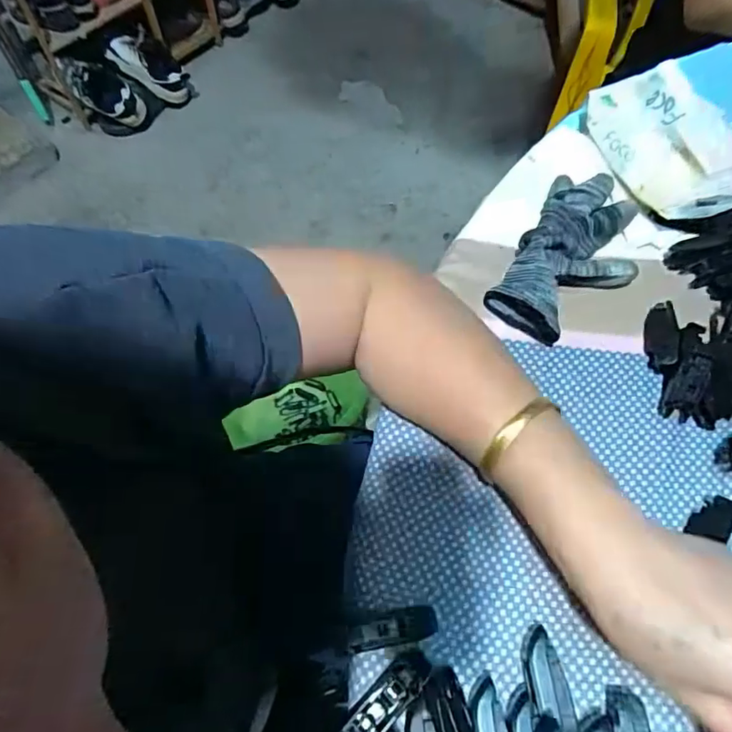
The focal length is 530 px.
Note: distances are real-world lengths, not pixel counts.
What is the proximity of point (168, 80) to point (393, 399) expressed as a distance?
5.960 feet

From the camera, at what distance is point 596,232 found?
14.98 inches

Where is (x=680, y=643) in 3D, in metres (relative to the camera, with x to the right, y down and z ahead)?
(0.130, 0.114, 0.218)

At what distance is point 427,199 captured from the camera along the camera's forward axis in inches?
67.50

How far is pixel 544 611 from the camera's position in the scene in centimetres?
29.4

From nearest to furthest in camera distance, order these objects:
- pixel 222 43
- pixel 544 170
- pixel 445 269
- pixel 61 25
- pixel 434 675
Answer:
pixel 434 675
pixel 445 269
pixel 544 170
pixel 61 25
pixel 222 43

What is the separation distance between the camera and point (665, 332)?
349 millimetres

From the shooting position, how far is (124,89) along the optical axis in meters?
1.646

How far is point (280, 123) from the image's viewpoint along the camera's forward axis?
1.691m

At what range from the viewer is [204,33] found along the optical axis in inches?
77.79

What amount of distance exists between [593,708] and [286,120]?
1775 mm

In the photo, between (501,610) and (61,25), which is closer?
(501,610)

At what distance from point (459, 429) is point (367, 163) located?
154.5 centimetres

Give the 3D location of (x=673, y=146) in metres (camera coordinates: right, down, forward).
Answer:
(0.226, -0.161, 0.388)

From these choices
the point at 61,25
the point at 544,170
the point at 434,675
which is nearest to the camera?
the point at 434,675

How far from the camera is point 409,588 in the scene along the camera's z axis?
29.9 cm

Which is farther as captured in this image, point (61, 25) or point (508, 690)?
point (61, 25)

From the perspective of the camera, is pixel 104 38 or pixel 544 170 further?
pixel 104 38

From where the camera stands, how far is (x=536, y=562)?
306 millimetres

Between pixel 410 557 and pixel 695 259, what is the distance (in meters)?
0.302

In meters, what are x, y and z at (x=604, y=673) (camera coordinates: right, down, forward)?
(0.127, 0.163, 0.280)

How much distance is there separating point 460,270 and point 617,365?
128mm

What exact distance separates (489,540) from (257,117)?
67.52 inches
